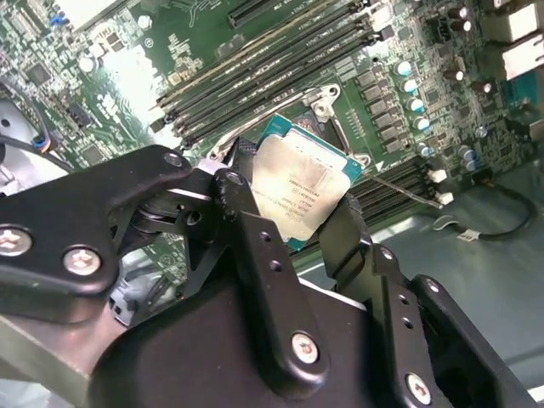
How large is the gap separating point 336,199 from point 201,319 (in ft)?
0.306

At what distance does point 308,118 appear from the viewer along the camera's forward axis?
0.228m

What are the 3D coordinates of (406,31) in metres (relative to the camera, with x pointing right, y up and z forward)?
(0.085, 0.106, 0.208)

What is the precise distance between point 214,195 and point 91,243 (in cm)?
4.7

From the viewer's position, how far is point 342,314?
88mm

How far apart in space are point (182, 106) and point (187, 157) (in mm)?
38

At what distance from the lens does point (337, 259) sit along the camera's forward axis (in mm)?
136

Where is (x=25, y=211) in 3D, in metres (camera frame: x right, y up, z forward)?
(-0.049, -0.002, 0.066)

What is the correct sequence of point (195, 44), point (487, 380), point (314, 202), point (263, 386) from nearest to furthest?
point (263, 386)
point (487, 380)
point (314, 202)
point (195, 44)

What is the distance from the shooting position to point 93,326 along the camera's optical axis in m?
0.063

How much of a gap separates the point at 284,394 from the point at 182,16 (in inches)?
8.32

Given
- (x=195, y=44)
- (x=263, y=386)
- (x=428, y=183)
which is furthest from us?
(x=428, y=183)

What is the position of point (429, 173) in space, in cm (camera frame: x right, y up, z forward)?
(11.4, 2.0, 24.1)

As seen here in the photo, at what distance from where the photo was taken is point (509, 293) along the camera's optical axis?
185mm

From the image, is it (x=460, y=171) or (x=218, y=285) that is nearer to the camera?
(x=218, y=285)

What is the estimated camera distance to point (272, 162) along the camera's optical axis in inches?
5.49

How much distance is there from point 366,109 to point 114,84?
0.554ft

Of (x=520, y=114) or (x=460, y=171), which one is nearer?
(x=520, y=114)

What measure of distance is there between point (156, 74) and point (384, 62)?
0.484 ft

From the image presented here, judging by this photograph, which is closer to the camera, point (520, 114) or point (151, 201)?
point (151, 201)

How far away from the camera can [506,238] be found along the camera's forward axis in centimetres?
21.3

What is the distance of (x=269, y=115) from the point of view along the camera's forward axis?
22.9cm

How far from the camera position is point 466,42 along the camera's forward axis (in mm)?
212
